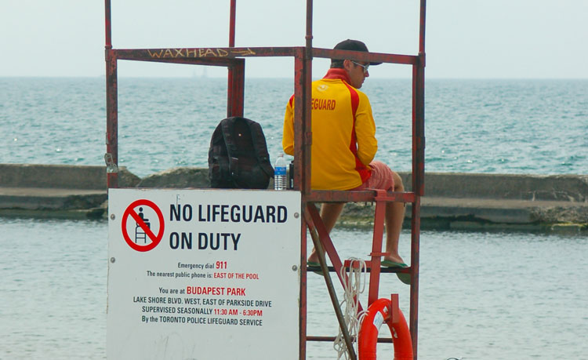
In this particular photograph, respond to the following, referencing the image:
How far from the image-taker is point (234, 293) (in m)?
12.1

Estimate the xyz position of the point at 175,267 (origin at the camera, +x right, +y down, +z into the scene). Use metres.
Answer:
(-0.61, 0.45, 12.24)

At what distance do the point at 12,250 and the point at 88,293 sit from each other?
7.11m

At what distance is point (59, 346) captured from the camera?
18.9 m

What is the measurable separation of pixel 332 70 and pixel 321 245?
3.52ft

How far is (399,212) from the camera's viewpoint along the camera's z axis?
47.7 feet

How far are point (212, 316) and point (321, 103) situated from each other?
167 centimetres

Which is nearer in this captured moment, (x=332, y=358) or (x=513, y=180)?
(x=332, y=358)

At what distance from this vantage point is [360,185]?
537 inches

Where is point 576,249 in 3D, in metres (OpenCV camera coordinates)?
(3.89, 0.96, 32.69)

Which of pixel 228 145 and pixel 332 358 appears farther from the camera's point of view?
pixel 332 358

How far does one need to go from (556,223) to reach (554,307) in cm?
1502

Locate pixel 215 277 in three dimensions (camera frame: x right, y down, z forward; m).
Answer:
(-0.40, 0.50, 12.11)

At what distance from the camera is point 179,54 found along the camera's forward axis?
494 inches

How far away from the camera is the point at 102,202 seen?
41.9 m

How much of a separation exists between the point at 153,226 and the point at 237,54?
3.25 feet

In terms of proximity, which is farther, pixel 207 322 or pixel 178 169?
pixel 178 169

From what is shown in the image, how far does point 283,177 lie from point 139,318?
3.45ft

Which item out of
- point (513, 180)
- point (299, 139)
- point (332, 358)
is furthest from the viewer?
point (513, 180)

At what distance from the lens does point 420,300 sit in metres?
23.7

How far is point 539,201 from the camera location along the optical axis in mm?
39812

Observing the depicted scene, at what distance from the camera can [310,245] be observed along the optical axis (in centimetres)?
3269

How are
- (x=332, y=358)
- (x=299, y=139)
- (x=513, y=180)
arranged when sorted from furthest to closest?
(x=513, y=180), (x=332, y=358), (x=299, y=139)
